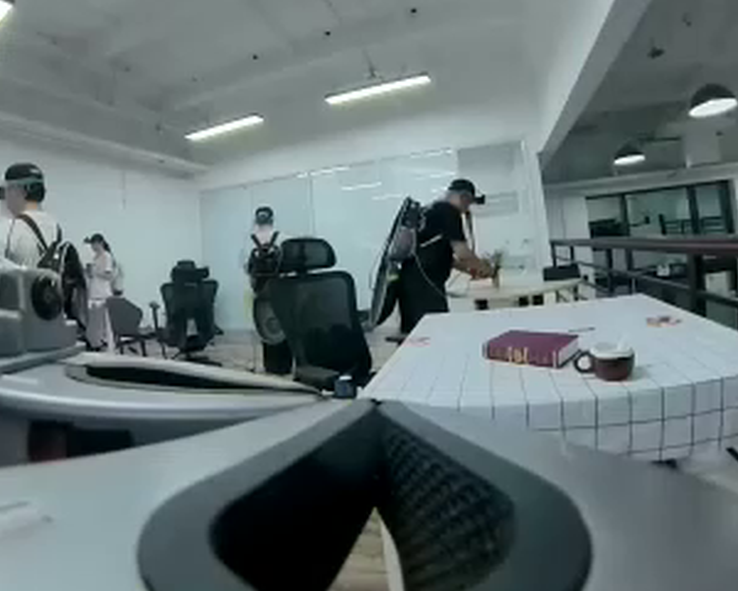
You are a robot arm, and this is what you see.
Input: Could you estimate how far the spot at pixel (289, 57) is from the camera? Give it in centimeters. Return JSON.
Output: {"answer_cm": 404.1}
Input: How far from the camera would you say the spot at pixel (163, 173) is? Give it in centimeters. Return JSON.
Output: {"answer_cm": 549.4}
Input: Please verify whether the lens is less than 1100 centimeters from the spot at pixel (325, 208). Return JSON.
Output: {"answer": true}
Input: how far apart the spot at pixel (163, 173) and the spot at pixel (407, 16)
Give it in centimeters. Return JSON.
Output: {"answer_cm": 454.4}
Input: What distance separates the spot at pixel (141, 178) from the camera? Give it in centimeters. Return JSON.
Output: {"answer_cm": 511.4}
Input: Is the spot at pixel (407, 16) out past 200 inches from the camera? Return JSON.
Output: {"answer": false}
